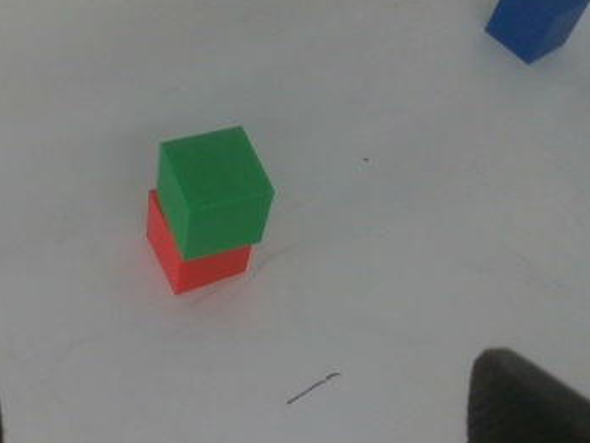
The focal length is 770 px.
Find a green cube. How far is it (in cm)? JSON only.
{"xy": [214, 188], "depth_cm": 42.3}
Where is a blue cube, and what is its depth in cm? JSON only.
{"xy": [541, 5], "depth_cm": 62.7}
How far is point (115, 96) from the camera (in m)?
0.619
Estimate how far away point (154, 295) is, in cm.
49.8
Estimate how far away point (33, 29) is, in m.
0.652
